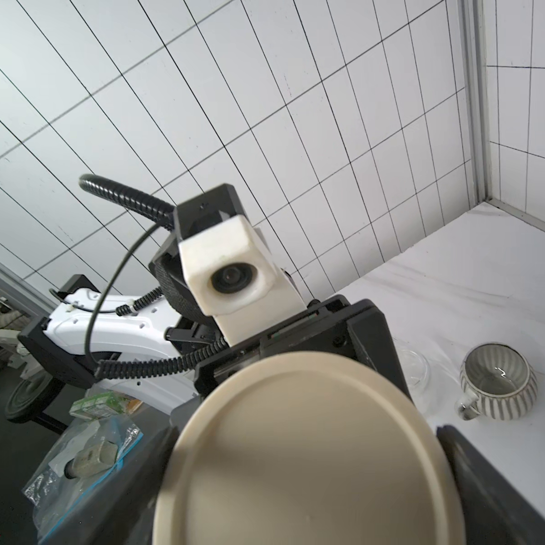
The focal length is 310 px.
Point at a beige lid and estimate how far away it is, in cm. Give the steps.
Location: (309, 457)
Edges: (174, 448), (441, 448)
Span in the image = 441 - 174 = 267 px
Real span ≈ 7.0 cm
Depth = focal length · real span / span in the image = 310 · 7.0 / 267 = 8.1 cm
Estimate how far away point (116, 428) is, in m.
0.806
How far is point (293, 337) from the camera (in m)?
0.173
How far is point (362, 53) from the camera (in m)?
0.591
